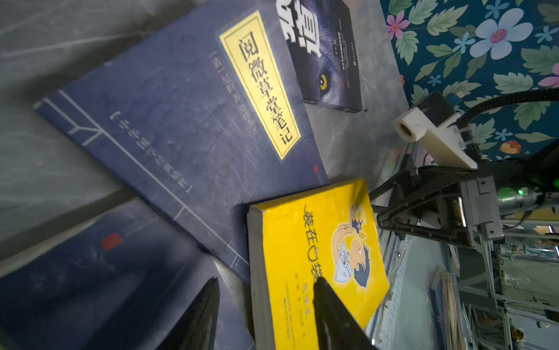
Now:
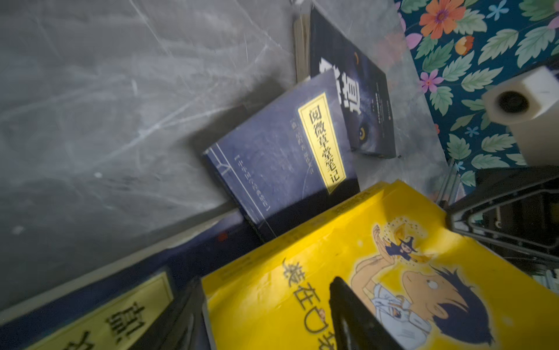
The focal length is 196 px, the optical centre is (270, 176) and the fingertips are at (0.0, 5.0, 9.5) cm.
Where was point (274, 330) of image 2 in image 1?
out of view
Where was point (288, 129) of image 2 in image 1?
[209, 68]
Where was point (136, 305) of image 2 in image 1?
out of view
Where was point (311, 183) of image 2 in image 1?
[254, 147]
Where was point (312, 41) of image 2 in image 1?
out of view
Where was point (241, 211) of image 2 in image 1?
[143, 199]
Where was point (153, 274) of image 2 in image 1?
out of view
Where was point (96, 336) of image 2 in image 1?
out of view
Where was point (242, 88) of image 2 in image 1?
[134, 8]
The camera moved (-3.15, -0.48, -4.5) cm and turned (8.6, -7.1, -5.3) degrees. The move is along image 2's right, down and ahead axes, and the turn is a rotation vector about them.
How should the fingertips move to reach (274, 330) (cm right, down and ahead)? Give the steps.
Same point in image 1: out of view, so can't triangulate
Estimated depth ≈ 11.1 cm
Right of the camera ≈ 0.3 cm
Down from the camera ≈ 8.2 cm
Offset = (right, down, depth) − fingertips = (0.3, 8.2, 11.1) − (0.0, 5.0, 9.5) = (0.3, 3.2, 1.6) cm
Is that point where the fingertips would close? no
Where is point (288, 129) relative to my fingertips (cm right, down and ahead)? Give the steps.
Same point in image 1: (209, 68)
Lens distortion: small
Without the rotation = (209, 68) rotated by (-8.6, 7.1, 5.3) degrees = (246, 102)
Parallax in x = 246 − 288 = -42 px
Pixels from centre = 246 − 270 = -24 px
Depth = (focal length × move right − pixels from centre × move ahead) / parallax = (196 × (-3.15) − (-24) × (-4.5)) / (-42) = (-617.4 − 108) / (-42) = -725.4 / (-42) = 17.3 cm
Right of the camera ≈ 1.6 cm
Down from the camera ≈ -3.9 cm
Offset = (right, down, depth) − fingertips = (1.6, -3.9, 17.3) − (0.0, 5.0, 9.5) = (1.6, -8.9, 7.8) cm
Is that point where the fingertips would close? no
